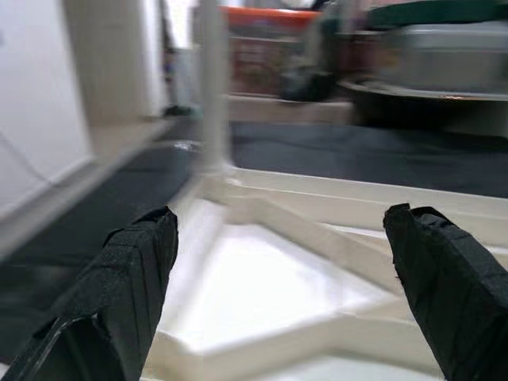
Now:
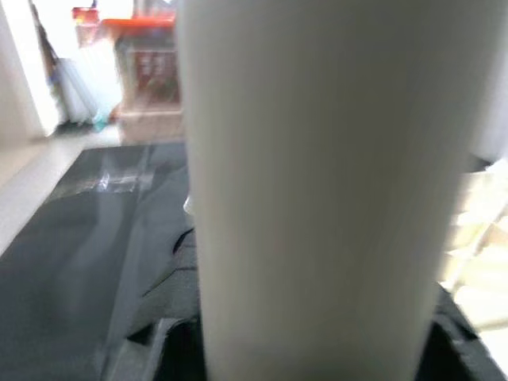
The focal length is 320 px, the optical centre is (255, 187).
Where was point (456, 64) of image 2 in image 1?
out of view
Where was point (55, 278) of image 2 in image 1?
[131, 203]
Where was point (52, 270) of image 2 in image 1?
[130, 197]
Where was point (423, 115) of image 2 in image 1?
out of view
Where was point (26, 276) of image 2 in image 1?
[111, 197]
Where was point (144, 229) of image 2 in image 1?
hidden
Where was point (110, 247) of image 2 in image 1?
[179, 190]
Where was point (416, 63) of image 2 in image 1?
out of view
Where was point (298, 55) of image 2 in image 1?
out of view
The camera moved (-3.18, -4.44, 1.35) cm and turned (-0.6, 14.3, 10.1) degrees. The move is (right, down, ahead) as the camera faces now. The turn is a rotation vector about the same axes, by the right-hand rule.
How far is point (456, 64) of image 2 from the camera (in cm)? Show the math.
Same point in image 1: out of view, so can't triangulate
Depth ≈ 4.5 cm
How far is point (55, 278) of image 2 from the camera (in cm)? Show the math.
Same point in image 1: (131, 203)
Lens distortion: small
Corrected for the turn = (131, 203) rotated by (0.6, -14.3, -10.1) degrees = (33, 234)
Parallax in y = 234 − 278 = -44 px
Pixels from centre = 234 − 187 = 47 px
Depth = (focal length × move down − pixels from centre × move ahead) / parallax = (320 × (-4.44) − 47 × 1.35) / (-44) = (-1420.8 − 63.45) / (-44) = -1484.25 / (-44) = 33.7 cm
